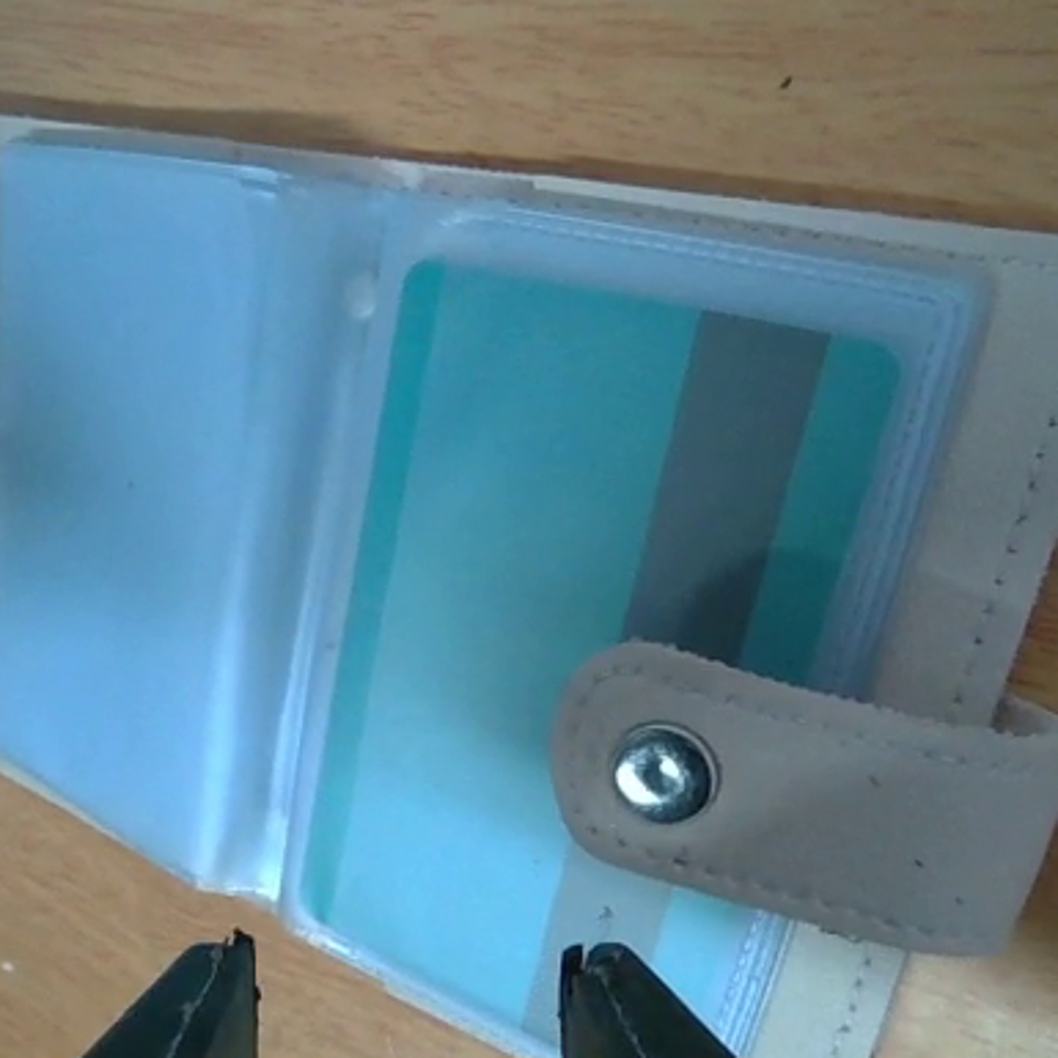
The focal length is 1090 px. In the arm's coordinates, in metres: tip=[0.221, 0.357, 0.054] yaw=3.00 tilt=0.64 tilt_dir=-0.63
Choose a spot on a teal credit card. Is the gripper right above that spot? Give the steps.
Teal credit card: pixel (608, 468)
Going straight down, the gripper lands at: (574, 874)
Offset right in the image ≈ 0.004 m
Offset up in the image ≈ 0.046 m
Image right, in the arm's axes = (cos(yaw), sin(yaw)) = (cos(3.00), sin(3.00)) = (-0.990, 0.141)
Image up, in the arm's axes = (-sin(yaw), cos(yaw)) = (-0.141, -0.990)
Move = offset right * image right + offset up * image up = 0.004 * (-0.990, 0.141) + 0.046 * (-0.141, -0.990) = (-0.010, -0.045) m
New position = tip + move = (0.221, 0.357) + (-0.010, -0.045) = (0.211, 0.312) m
Distance to move = sqrt((-0.010)^2 + (-0.045)^2) = 0.046 m
Lined up (within 0.02 m)? 0.046 >= 0.02, so no
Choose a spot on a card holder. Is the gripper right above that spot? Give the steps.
Card holder: pixel (328, 446)
Going straight down, the gripper lands at: (574, 874)
Offset right in the image ≈ -0.032 m
Offset up in the image ≈ 0.048 m
Image right, in the arm's axes = (cos(yaw), sin(yaw)) = (cos(3.00), sin(3.00)) = (-0.990, 0.141)
Image up, in the arm's axes = (-sin(yaw), cos(yaw)) = (-0.141, -0.990)
Move = offset right * image right + offset up * image up = -0.032 * (-0.990, 0.141) + 0.048 * (-0.141, -0.990) = (0.025, -0.052) m
New position = tip + move = (0.221, 0.357) + (0.025, -0.052) = (0.246, 0.305) m
Distance to move = sqrt(0.025^2 + (-0.052)^2) = 0.058 m
Lined up (within 0.02 m)? 0.058 >= 0.02, so no
